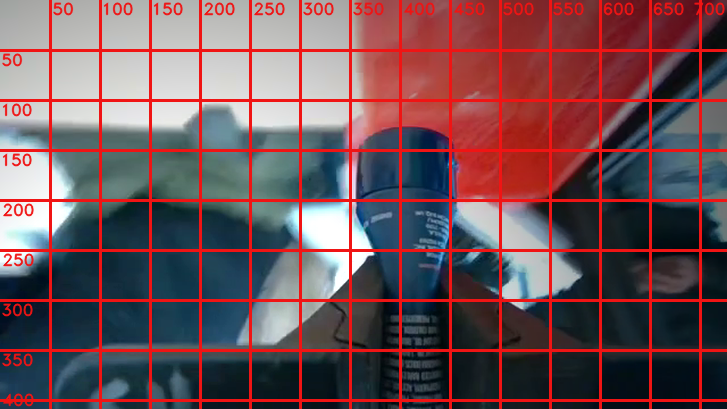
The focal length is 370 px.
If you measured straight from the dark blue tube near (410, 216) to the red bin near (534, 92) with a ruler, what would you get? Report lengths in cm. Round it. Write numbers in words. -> Fourteen centimetres
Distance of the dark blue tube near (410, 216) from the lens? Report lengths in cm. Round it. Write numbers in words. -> Nine centimetres
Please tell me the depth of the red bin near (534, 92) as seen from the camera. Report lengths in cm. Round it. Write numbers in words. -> Nineteen centimetres
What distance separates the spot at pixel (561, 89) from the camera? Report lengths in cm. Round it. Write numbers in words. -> Seventeen centimetres
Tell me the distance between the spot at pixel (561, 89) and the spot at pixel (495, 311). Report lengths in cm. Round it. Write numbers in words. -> Fifteen centimetres
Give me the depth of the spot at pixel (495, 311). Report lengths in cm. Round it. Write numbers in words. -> Seven centimetres
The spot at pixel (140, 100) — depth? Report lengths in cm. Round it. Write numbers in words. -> Twenty centimetres
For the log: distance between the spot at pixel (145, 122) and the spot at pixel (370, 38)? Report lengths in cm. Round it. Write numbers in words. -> Fourteen centimetres
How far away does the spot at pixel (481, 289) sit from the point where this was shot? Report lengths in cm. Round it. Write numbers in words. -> Eight centimetres
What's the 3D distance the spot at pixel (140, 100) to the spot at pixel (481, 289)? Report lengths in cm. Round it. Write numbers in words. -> Twenty centimetres
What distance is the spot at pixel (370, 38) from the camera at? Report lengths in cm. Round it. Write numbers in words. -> Seventeen centimetres
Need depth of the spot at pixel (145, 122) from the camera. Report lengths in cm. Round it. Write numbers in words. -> Twenty-one centimetres
